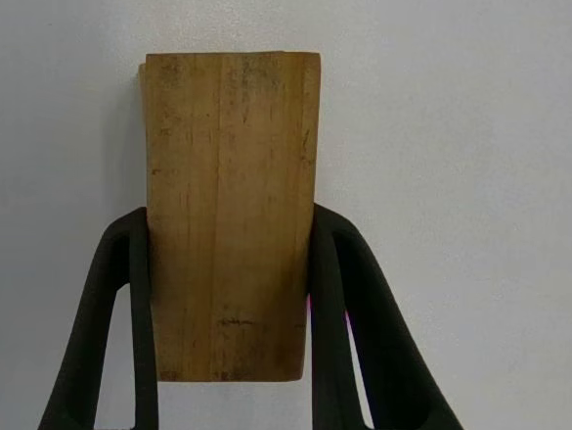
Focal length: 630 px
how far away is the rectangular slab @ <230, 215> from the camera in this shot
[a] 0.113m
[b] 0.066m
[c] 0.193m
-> a
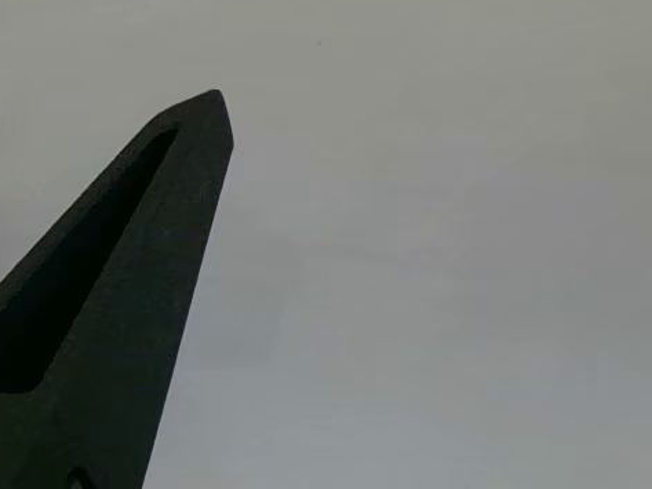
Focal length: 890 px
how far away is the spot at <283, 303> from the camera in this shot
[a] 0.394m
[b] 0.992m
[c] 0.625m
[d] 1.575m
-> a
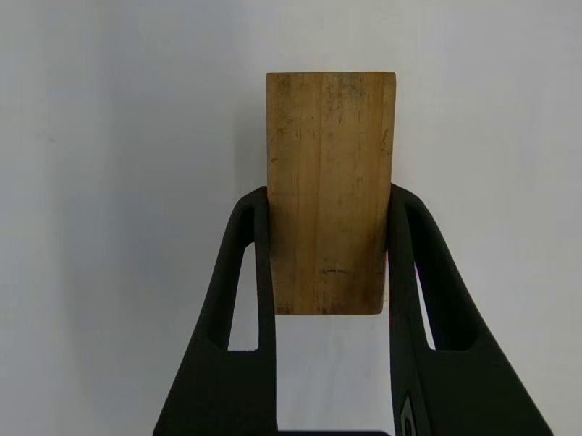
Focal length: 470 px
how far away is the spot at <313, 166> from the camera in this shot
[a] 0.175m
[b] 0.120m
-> b
